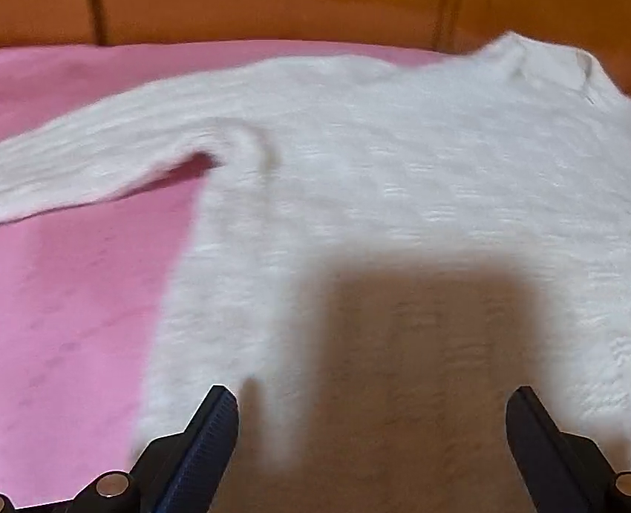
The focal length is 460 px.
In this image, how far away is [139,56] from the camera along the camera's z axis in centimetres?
40.4

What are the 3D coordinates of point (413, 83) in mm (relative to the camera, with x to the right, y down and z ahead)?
(65, -120, 297)

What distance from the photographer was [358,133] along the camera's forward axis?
25.5cm

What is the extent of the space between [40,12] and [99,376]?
48.5 cm

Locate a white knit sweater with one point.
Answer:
(448, 228)

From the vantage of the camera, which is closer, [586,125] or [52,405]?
[52,405]

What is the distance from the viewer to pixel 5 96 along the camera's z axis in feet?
1.174

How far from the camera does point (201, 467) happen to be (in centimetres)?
8.8

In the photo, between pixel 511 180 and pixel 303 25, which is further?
pixel 303 25

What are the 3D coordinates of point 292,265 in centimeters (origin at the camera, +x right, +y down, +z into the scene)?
(-0.9, 0.4, 19.1)

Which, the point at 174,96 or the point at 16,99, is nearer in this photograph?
the point at 174,96

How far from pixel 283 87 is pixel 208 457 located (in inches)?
9.87

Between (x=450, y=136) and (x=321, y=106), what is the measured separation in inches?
3.19

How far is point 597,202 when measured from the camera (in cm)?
22.4

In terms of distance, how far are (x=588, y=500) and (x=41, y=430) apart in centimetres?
18.8

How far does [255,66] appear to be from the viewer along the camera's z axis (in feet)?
1.009

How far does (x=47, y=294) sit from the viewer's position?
0.660 feet

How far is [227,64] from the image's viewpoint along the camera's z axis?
38.1cm
